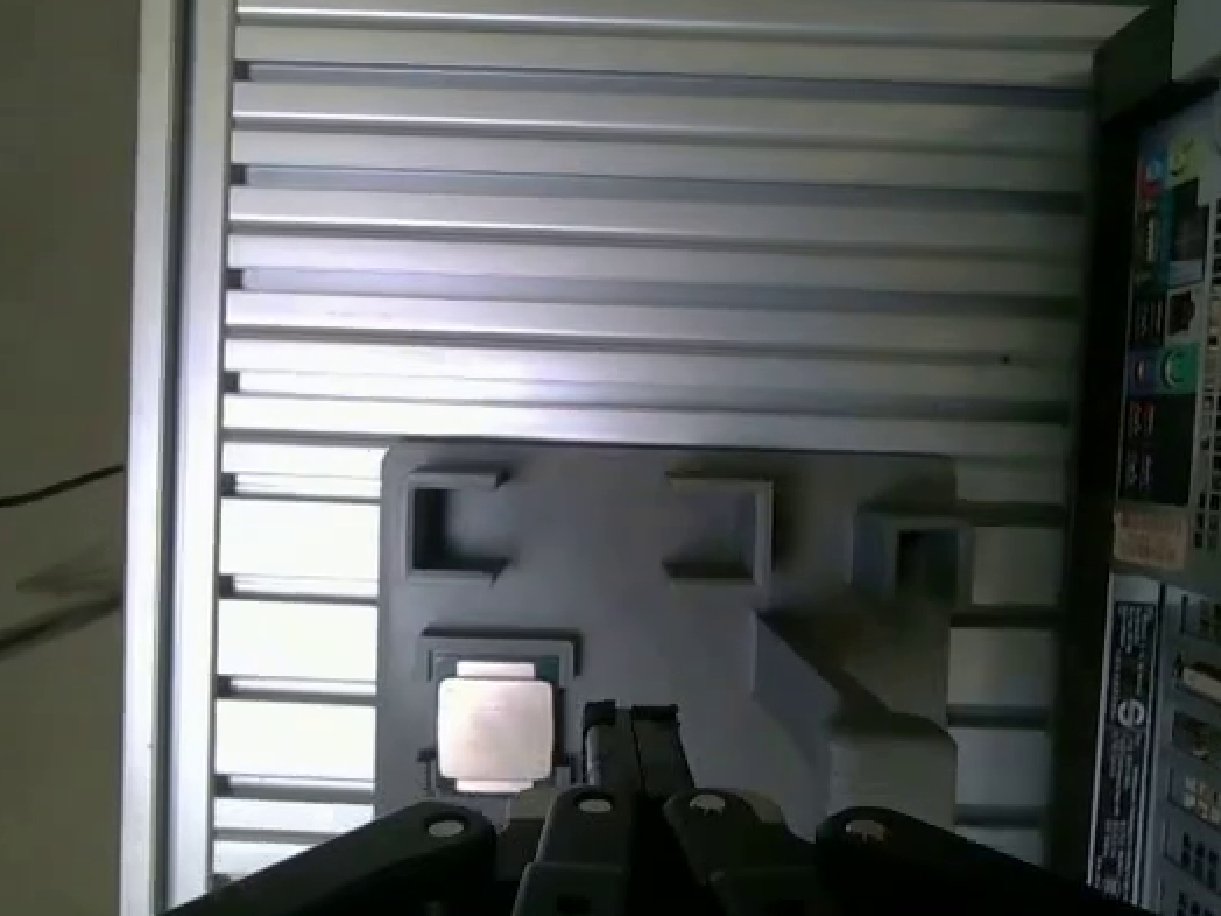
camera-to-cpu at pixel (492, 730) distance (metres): 0.34
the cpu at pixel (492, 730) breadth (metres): 0.04
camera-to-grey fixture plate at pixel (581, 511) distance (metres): 0.35
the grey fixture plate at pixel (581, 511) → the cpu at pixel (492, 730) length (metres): 0.09
